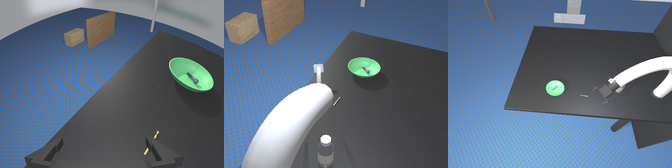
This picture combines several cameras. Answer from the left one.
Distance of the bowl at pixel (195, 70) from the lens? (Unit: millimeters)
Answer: 371 millimeters
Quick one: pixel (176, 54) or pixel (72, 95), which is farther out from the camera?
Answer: pixel (72, 95)
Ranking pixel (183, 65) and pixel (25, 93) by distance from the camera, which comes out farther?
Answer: pixel (25, 93)
